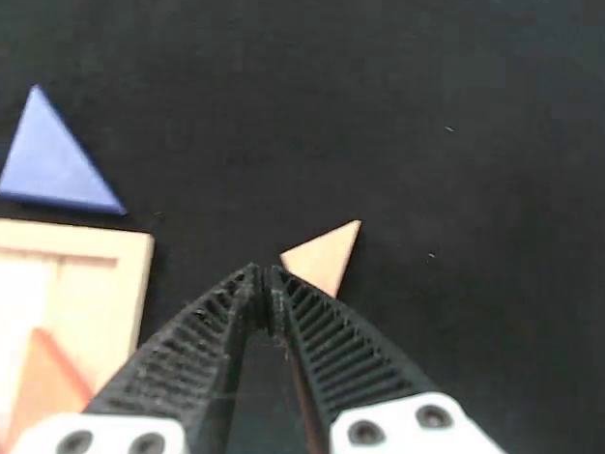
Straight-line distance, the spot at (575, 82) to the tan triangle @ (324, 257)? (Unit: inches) Roughly 6.1 in
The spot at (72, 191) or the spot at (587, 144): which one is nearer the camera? The spot at (72, 191)
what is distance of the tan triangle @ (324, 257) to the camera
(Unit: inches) Roughly 6.7 in
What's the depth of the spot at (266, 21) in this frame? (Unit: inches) Roughly 8.1 in
